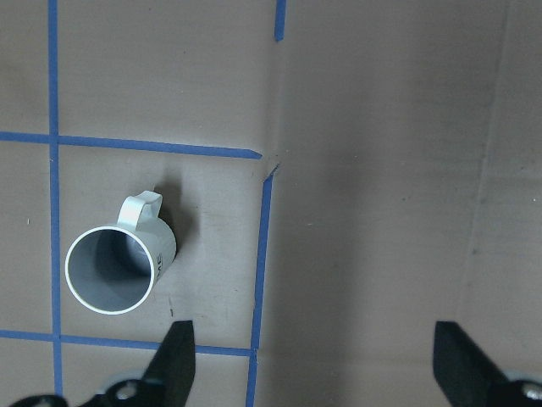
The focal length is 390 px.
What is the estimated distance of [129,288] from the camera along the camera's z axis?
0.421 meters

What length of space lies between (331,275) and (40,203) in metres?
0.343

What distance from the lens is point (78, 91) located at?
0.424m

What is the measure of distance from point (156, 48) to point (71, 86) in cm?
10.1

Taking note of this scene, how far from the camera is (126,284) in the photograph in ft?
1.404

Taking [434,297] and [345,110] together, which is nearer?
[345,110]

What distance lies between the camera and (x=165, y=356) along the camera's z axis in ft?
0.396

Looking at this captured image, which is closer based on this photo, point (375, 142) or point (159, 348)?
point (159, 348)

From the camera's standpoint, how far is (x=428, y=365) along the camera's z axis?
474 mm

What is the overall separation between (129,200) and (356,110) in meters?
0.254

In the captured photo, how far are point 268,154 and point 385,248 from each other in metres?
0.172

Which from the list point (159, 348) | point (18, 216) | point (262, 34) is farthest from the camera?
point (18, 216)

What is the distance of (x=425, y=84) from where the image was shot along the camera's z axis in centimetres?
42.1

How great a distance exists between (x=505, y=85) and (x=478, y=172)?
0.317 ft

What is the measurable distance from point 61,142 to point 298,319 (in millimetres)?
336

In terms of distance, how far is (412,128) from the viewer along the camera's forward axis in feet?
1.408

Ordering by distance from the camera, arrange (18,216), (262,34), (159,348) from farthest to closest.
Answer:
(18,216) → (262,34) → (159,348)

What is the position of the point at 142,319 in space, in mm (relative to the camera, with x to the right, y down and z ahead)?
(-158, 139, 467)

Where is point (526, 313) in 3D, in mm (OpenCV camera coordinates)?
(298, 131, 463)

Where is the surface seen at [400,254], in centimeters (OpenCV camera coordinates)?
(14.6, 6.0, 45.2)

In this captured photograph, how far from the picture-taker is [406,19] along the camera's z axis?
0.410 meters

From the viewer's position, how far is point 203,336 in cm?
47.0

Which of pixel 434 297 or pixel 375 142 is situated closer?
pixel 375 142
